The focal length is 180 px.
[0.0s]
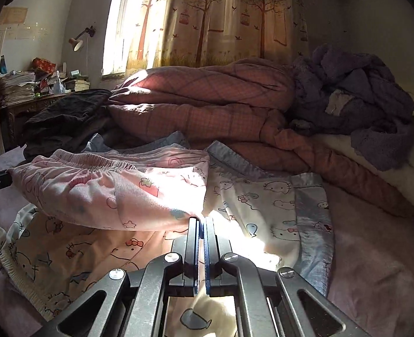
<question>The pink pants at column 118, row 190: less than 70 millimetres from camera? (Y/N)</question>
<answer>N</answer>
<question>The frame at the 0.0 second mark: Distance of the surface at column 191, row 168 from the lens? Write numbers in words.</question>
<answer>three hundred two millimetres</answer>
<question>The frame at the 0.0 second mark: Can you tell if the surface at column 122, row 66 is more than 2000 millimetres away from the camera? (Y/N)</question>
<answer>N</answer>
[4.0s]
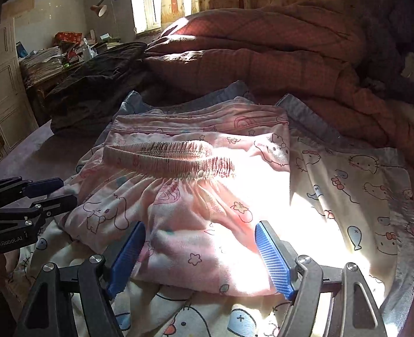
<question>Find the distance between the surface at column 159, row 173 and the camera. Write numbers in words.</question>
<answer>one hundred fifty-seven millimetres</answer>
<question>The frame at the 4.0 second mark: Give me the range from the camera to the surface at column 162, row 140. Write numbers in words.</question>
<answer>two hundred forty-one millimetres</answer>
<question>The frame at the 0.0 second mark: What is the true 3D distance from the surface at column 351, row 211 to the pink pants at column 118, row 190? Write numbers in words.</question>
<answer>three hundred ninety-two millimetres</answer>
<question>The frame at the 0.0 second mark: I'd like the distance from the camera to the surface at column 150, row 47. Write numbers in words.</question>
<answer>one thousand one hundred twenty-five millimetres</answer>
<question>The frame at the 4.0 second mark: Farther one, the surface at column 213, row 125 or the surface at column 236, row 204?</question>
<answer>the surface at column 213, row 125</answer>
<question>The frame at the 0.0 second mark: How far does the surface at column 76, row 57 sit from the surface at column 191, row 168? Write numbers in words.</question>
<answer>one thousand nine hundred fifty-three millimetres</answer>
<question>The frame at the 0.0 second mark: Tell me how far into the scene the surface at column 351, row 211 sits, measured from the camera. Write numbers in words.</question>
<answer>two hundred sixty-seven millimetres</answer>
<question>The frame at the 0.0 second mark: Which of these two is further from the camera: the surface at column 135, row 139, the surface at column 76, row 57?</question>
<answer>the surface at column 76, row 57</answer>
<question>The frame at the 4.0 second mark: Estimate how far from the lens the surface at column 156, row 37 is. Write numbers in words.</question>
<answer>one thousand one hundred fifty-seven millimetres</answer>
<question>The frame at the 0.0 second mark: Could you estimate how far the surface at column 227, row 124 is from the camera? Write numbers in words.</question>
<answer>four hundred fifty-five millimetres</answer>
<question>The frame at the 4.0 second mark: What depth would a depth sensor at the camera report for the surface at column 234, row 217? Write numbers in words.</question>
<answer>one hundred twenty-five millimetres</answer>
